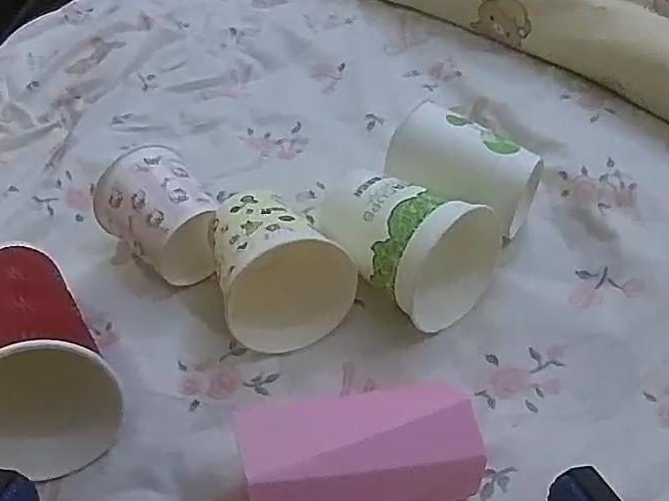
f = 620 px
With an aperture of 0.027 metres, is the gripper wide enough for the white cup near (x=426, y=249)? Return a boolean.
False

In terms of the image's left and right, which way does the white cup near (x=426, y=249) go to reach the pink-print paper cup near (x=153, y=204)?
Left

